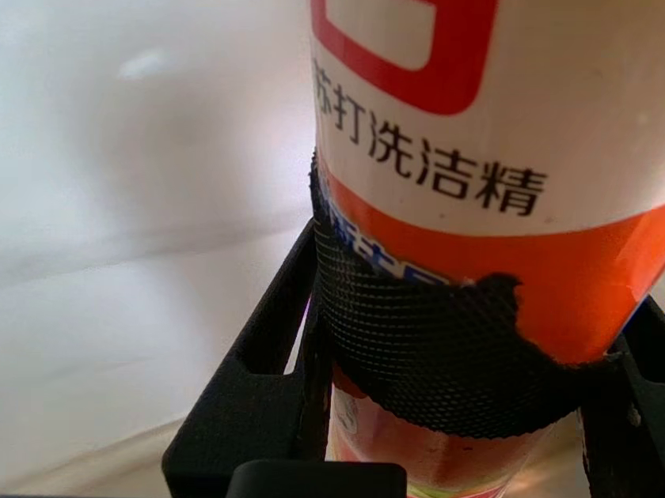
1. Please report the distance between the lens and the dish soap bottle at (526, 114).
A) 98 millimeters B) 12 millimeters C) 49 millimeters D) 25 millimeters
C
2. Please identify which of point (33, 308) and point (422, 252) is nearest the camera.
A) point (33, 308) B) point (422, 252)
B
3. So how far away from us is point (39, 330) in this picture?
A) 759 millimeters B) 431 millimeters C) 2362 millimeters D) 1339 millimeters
B
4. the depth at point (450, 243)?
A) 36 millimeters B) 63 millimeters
B
